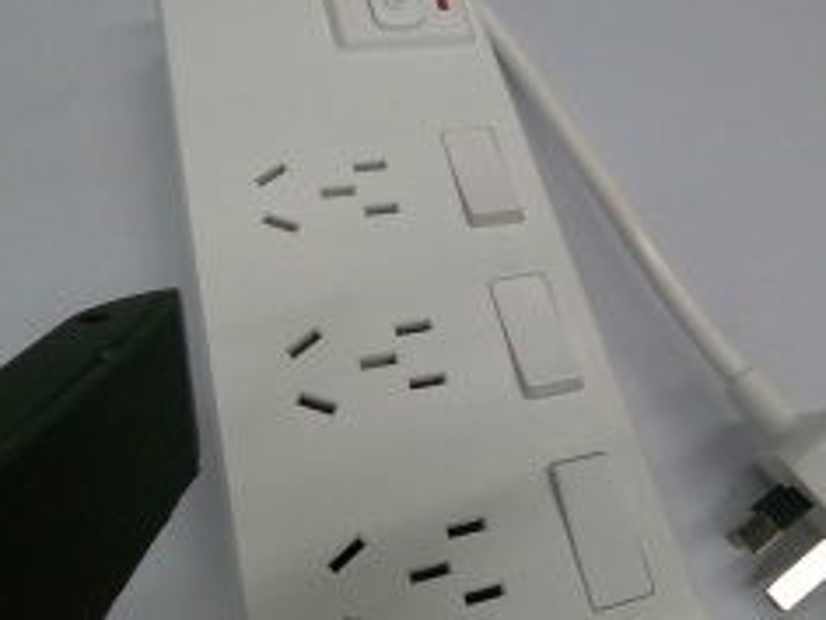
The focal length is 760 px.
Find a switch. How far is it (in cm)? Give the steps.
Location: (540, 348)
Endpoints: (507, 344), (561, 328)
Size in pixels = sqrt((561 - 507)^2 + (344 - 328)^2) = 56 px
Real size: about 1.3 cm
Depth = focal length * real size / size in pixels = 760 * 1.3 / 56 = 17.6 cm
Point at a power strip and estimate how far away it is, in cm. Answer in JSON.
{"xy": [474, 604], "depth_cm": 14.1}
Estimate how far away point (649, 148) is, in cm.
23.6
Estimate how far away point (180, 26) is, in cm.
19.1
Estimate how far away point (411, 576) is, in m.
0.141
